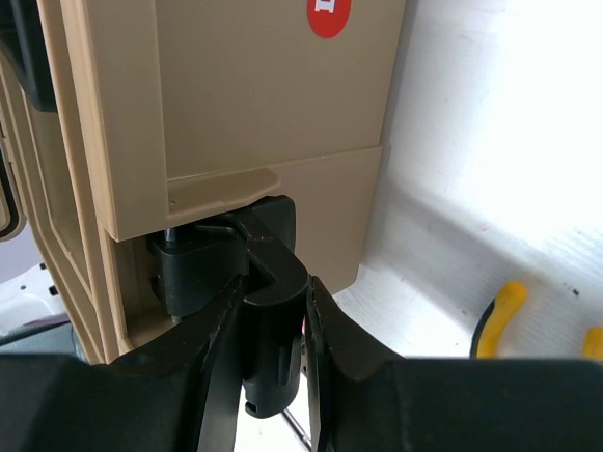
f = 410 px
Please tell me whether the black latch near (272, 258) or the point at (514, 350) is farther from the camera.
The point at (514, 350).

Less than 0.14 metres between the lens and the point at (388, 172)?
No.

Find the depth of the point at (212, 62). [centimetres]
14.6 centimetres.

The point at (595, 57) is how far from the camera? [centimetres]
16.1 centimetres.

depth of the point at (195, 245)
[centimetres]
14.8 centimetres.

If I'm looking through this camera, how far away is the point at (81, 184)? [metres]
0.138 metres.

